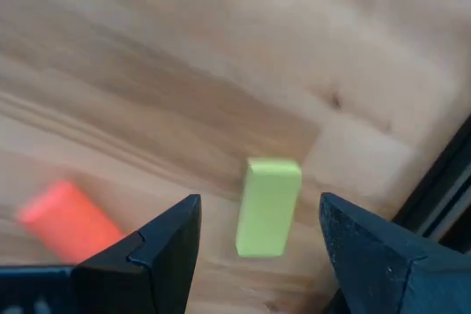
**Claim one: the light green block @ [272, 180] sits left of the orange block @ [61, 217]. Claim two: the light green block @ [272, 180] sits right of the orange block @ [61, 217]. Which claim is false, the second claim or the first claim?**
the first claim

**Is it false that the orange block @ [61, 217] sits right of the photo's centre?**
yes

